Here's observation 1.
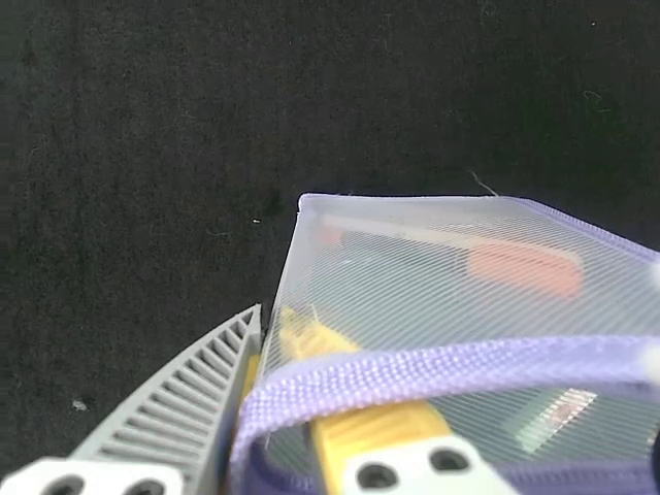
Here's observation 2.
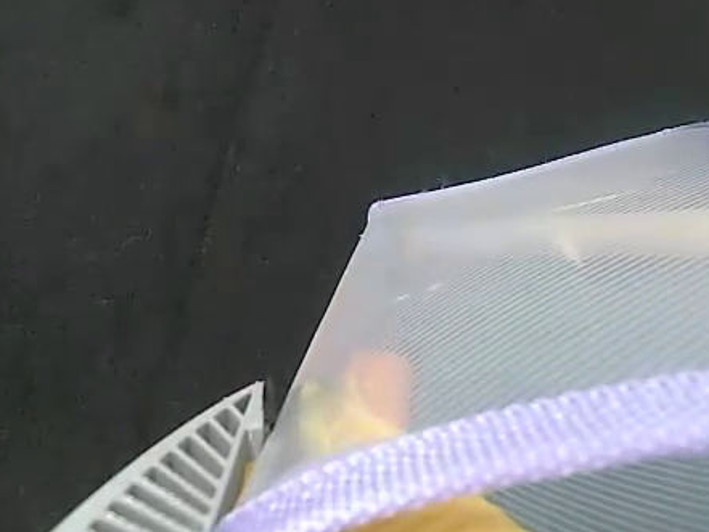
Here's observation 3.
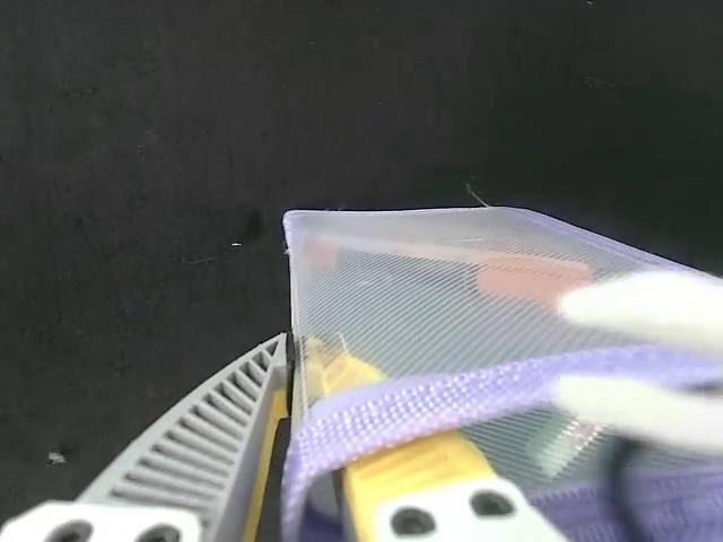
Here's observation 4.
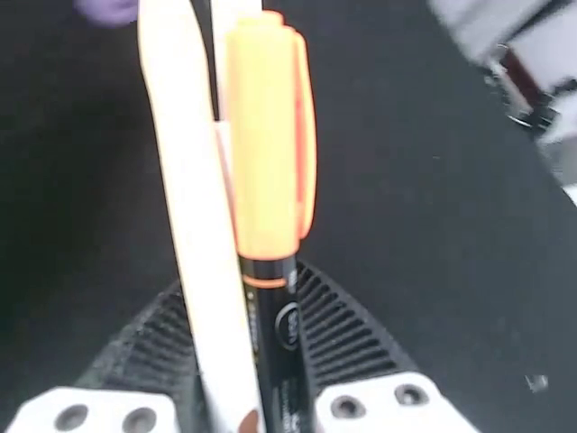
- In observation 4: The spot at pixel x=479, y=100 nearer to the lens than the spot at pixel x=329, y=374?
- No.
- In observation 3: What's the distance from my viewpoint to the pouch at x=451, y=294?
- The pouch at x=451, y=294 sits about 22.8 cm away.
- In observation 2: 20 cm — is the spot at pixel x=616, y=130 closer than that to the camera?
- No.
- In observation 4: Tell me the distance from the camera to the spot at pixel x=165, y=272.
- Its depth is about 21.7 cm.
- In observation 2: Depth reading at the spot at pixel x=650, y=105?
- That's 31.1 cm.
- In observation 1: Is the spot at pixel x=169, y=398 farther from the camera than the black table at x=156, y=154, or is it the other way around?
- That would be the black table at x=156, y=154.
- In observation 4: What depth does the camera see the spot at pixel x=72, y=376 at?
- Estimated at 19.1 cm.
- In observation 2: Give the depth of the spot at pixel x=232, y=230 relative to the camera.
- The camera is 30.3 cm from the spot at pixel x=232, y=230.
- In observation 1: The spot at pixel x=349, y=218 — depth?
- I'd estimate 26.9 cm.
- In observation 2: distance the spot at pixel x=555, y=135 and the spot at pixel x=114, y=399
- 21.2 cm
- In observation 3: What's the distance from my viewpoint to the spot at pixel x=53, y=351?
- 31.6 cm, roughly.
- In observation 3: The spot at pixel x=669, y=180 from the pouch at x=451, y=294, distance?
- Just about 18.7 cm.
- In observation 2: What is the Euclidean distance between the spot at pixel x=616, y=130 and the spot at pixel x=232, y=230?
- Looks like 16.8 cm.
